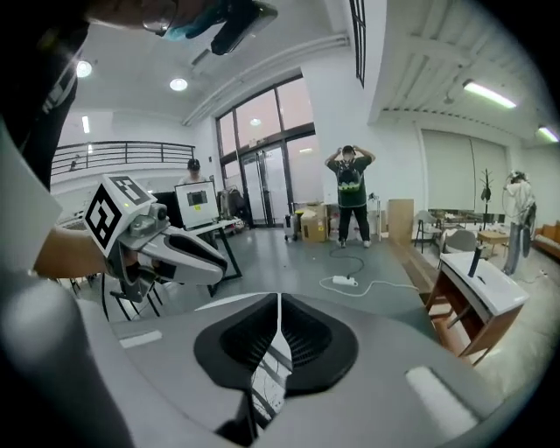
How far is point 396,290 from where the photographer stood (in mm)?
965

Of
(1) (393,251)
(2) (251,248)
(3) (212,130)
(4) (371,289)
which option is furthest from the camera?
(3) (212,130)

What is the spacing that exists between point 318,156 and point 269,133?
1.59m

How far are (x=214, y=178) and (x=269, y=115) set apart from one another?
2712mm

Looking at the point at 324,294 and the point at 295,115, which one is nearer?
the point at 324,294

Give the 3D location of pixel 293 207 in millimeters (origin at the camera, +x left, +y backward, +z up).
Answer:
(-289, -3167, 507)

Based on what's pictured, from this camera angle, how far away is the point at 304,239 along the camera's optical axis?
2.67 metres

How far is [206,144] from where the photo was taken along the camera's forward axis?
3986mm

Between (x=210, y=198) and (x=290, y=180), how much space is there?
255.4 centimetres

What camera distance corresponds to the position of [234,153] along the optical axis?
12.780 feet

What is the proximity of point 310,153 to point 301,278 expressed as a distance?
2.96 meters

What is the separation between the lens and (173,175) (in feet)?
12.14

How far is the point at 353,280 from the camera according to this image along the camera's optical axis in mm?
1261

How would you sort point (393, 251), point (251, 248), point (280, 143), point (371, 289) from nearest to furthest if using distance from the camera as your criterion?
1. point (371, 289)
2. point (393, 251)
3. point (251, 248)
4. point (280, 143)

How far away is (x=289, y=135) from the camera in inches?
119.00

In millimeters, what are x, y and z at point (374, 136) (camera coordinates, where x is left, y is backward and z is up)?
(-1907, -2087, 1899)

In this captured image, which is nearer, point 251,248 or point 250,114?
point 251,248

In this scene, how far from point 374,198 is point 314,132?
2162 mm

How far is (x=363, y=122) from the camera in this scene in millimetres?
2071

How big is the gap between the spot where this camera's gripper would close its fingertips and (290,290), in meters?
1.38

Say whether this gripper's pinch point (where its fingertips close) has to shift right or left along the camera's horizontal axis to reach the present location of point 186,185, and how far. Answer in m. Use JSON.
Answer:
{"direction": "left", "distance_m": 0.948}

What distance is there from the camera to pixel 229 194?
378.7 cm

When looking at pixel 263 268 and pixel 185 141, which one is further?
pixel 185 141

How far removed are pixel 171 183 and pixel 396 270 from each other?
6.75 m

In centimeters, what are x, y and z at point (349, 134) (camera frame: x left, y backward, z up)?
(-144.0, -228.5, 200.6)

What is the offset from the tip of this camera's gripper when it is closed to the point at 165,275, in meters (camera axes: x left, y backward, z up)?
(0.139, -0.025, -0.006)

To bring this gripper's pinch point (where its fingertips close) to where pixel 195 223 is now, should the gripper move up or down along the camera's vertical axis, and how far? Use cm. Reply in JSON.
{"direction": "up", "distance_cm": 10.8}
